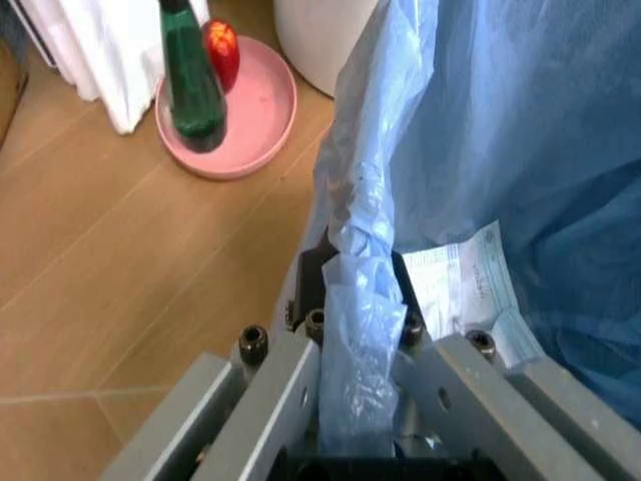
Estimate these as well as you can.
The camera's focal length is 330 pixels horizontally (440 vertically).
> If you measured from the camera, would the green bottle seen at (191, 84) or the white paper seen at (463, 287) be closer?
The white paper
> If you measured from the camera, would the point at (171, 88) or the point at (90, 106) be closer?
The point at (171, 88)
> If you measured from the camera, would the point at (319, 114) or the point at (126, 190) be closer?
The point at (126, 190)
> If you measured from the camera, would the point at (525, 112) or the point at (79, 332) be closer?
The point at (525, 112)
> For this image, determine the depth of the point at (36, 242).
41.0cm
